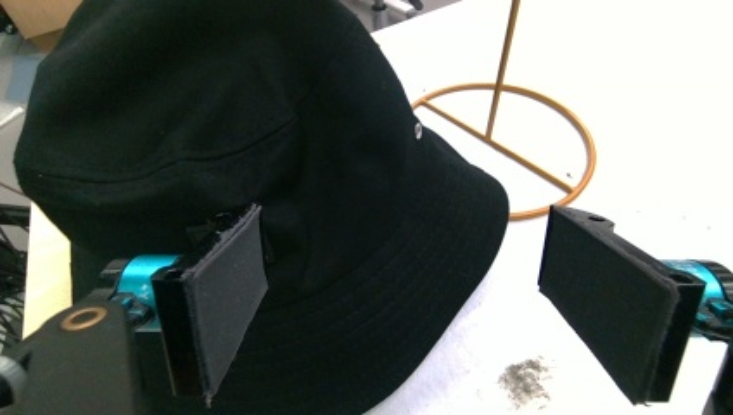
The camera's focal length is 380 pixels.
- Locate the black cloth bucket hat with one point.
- column 260, row 156
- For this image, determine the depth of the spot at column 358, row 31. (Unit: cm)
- approx. 16.1 cm
